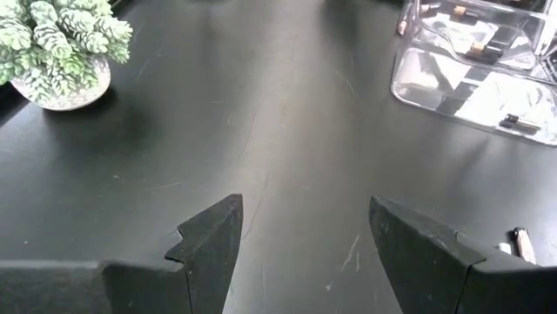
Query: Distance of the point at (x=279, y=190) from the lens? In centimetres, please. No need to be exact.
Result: about 30 centimetres
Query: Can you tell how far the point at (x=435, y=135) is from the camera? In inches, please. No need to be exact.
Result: about 15 inches
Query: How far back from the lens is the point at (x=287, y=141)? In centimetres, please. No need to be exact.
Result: about 35 centimetres
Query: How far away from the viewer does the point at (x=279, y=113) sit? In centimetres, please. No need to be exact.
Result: about 37 centimetres
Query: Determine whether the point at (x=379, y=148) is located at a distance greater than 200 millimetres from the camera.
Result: yes
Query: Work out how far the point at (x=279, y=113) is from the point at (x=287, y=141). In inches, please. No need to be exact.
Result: about 2 inches
